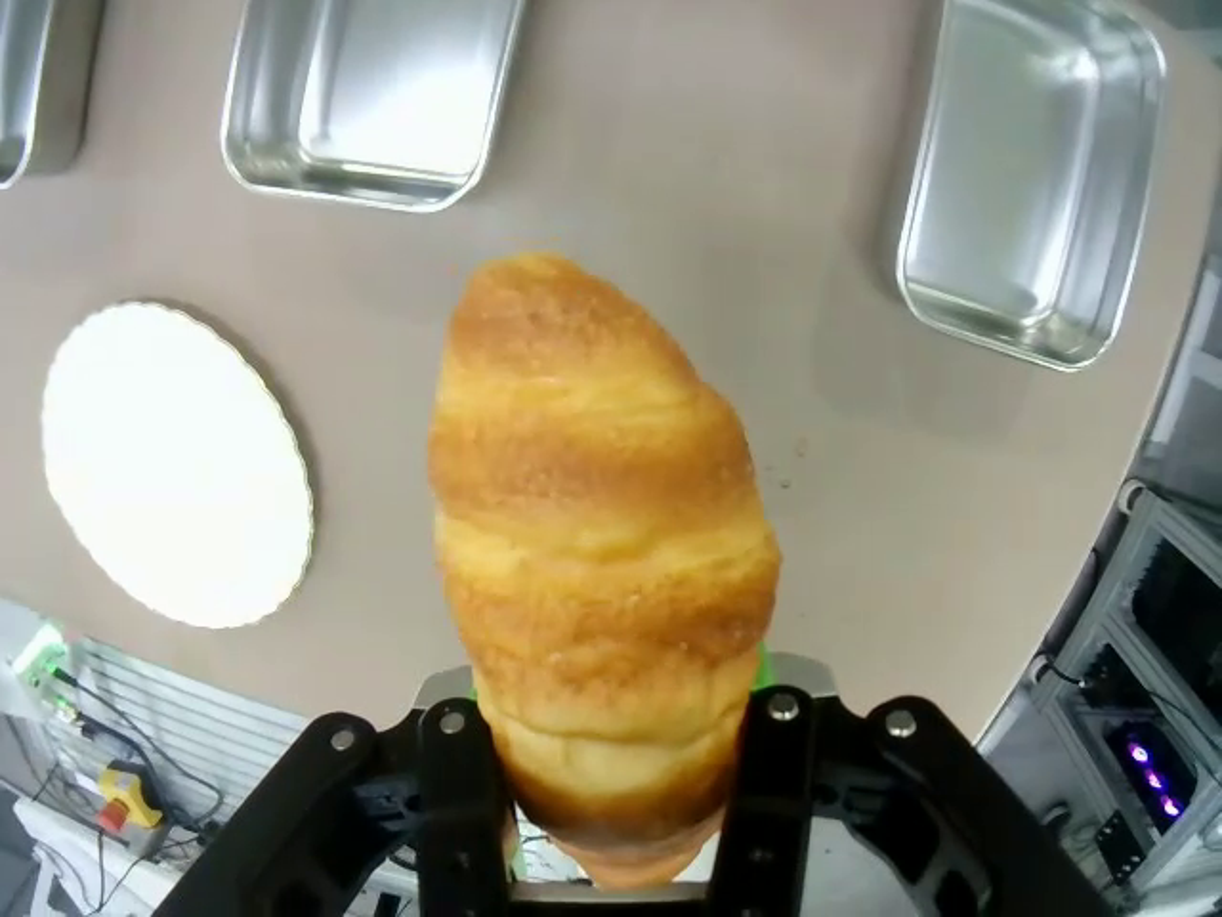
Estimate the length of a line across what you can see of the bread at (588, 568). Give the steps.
Actual size ≈ 4.7 cm
Edge pixels: (452, 609), (763, 516)
Size in the image = √((763 - 452)² + (609 - 516)²) = 325 px
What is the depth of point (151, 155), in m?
0.30
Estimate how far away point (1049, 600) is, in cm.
38.7
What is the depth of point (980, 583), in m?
0.38
